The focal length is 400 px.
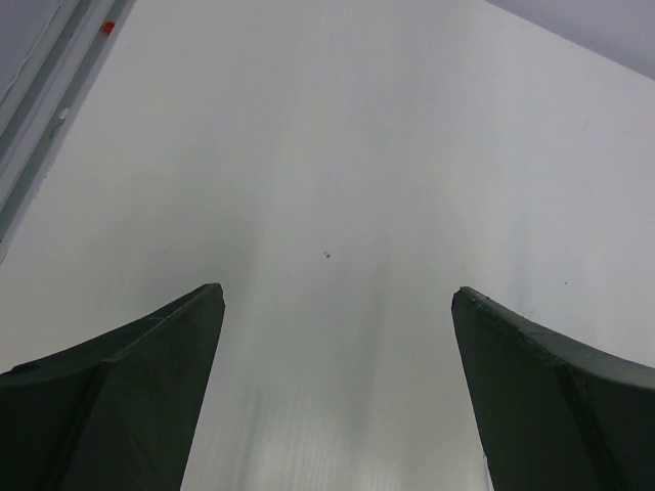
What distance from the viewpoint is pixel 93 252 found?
0.796 feet

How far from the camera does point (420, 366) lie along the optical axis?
0.281m

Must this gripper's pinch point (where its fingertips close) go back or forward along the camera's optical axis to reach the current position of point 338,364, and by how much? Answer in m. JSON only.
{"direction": "forward", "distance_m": 0.116}

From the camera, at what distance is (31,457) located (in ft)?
0.202

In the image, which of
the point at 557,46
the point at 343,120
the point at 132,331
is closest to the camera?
the point at 132,331

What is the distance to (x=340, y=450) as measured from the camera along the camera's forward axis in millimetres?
250

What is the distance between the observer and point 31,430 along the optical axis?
0.193ft

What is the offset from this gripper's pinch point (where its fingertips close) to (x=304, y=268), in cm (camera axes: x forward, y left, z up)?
(12.8, 2.1, 0.4)

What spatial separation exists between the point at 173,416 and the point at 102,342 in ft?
0.100

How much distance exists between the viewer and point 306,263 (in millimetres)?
279

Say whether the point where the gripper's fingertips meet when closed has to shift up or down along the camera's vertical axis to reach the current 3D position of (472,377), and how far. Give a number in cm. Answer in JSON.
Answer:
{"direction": "down", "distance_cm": 2.3}

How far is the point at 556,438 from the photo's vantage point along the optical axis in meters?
0.078

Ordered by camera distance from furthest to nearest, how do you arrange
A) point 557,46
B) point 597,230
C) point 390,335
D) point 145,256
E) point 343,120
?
1. point 557,46
2. point 597,230
3. point 343,120
4. point 390,335
5. point 145,256

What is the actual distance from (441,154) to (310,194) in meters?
0.125

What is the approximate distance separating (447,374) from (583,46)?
0.416 meters

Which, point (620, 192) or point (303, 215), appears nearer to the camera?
point (303, 215)

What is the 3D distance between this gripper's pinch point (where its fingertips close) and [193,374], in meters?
0.055

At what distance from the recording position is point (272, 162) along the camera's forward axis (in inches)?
11.56

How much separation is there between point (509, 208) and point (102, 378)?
339 mm

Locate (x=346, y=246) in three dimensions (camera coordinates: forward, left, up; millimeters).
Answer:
(291, -10, 0)

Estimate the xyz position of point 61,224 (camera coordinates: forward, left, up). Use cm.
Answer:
(24.2, 16.6, 1.3)

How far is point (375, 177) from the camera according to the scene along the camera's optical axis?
0.315 m

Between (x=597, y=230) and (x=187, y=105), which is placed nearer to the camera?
(x=187, y=105)

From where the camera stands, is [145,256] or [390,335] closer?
[145,256]

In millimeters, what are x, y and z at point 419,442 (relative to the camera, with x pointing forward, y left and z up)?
(266, -58, -131)

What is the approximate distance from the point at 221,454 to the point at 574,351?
0.693 feet

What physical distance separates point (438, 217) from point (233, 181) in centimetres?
16.1
